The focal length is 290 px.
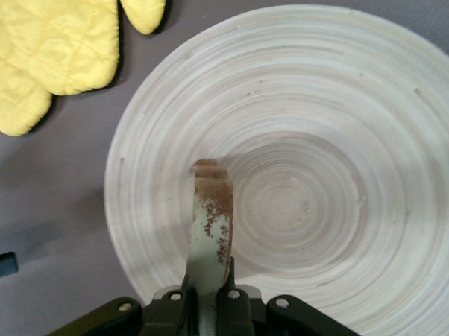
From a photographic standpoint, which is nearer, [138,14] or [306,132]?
[306,132]

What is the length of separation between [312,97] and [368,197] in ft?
0.298

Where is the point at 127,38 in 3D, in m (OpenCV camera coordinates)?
(-0.091, -0.122, 0.272)

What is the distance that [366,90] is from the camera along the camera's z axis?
0.665 feet

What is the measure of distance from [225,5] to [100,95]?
149 mm

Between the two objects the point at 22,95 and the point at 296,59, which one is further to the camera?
the point at 22,95

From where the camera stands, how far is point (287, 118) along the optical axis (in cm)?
22.8

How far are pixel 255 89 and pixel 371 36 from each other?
8.6 cm

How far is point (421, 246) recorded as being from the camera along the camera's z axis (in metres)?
0.215

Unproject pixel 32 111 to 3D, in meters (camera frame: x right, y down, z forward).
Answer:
(-0.199, -0.058, 0.301)

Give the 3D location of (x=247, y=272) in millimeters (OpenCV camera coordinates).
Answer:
(21, 98, 269)

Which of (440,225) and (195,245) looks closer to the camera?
(195,245)

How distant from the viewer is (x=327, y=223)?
241 millimetres

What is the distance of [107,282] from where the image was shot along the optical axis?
32.4cm

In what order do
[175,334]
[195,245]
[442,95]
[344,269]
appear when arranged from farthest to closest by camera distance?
1. [344,269]
2. [442,95]
3. [195,245]
4. [175,334]

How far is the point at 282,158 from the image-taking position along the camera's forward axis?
0.242 metres

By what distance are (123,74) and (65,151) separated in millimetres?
110

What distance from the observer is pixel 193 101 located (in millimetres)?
235

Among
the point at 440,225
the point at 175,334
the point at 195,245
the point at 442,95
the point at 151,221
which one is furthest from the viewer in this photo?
the point at 151,221

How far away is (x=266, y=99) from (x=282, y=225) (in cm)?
11.0

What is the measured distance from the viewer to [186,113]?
24.0cm

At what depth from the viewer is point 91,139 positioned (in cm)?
30.3

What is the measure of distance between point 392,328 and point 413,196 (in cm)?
10.9
